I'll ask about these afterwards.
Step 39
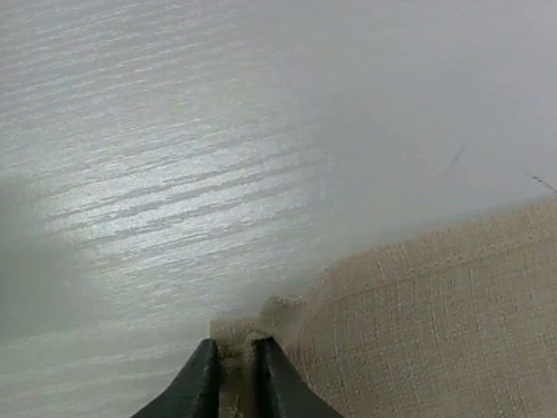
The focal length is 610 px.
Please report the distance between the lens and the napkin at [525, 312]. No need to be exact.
around 6 in
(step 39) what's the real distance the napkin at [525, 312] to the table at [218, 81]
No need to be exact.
around 4 in
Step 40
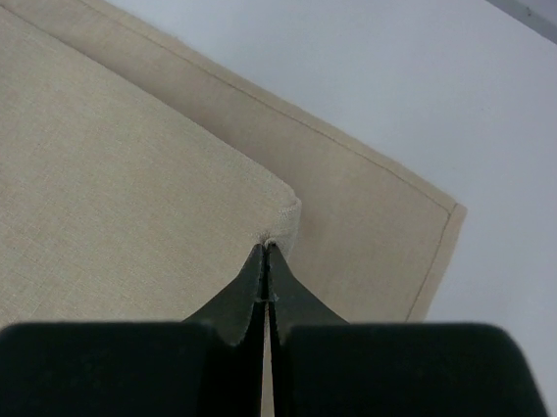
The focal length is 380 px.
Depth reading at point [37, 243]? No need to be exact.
around 8 in
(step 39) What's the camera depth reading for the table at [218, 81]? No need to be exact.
around 6 in
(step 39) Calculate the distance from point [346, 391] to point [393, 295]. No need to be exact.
around 1 in
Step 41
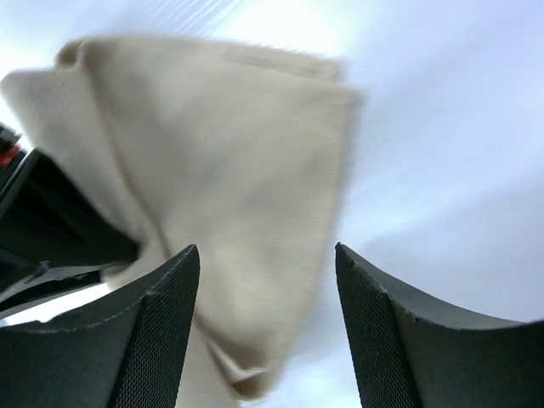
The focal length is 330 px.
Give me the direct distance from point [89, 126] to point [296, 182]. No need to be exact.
around 5 in
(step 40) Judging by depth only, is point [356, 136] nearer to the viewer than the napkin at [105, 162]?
no
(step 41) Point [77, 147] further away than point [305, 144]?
yes
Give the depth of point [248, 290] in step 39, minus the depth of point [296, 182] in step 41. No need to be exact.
-1 in
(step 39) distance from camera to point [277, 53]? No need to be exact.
around 6 in
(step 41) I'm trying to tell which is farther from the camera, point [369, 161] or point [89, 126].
point [89, 126]
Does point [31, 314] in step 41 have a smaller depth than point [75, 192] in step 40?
no
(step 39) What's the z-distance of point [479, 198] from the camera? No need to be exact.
around 6 in
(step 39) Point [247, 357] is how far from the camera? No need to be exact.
around 6 in
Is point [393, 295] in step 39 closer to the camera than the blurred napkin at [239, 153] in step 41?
yes
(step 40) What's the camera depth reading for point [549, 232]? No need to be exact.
around 12 in
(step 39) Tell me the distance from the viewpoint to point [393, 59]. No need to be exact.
around 6 in
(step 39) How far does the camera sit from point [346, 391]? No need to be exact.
around 6 in
